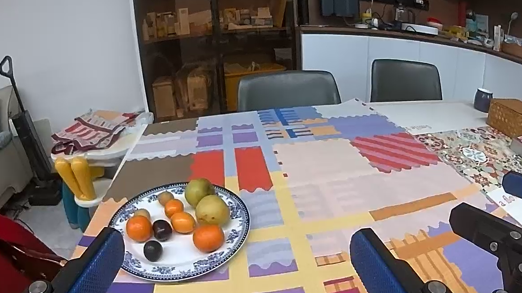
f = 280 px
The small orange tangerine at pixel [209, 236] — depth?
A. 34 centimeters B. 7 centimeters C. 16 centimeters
A.

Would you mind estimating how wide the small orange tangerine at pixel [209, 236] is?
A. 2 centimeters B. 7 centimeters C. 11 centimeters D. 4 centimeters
D.

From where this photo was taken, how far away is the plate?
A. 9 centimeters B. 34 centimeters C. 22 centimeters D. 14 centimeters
B.

